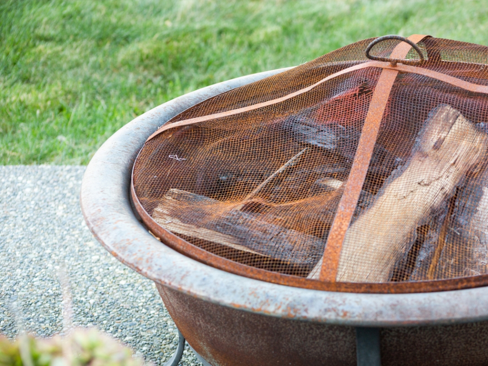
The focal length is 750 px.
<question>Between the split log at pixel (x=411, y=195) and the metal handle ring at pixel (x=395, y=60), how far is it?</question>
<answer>Approximately 21.4 centimetres.</answer>
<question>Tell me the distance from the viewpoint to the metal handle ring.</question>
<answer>Approximately 116.6 centimetres.</answer>
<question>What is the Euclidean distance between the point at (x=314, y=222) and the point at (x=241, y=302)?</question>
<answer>Approximately 20.1 centimetres.</answer>
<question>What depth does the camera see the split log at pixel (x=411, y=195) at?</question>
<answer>Approximately 113.9 centimetres.</answer>
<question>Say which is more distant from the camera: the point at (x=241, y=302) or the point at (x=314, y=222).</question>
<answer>The point at (x=314, y=222).</answer>
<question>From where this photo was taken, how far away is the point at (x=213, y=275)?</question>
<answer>Approximately 98.8 centimetres.</answer>
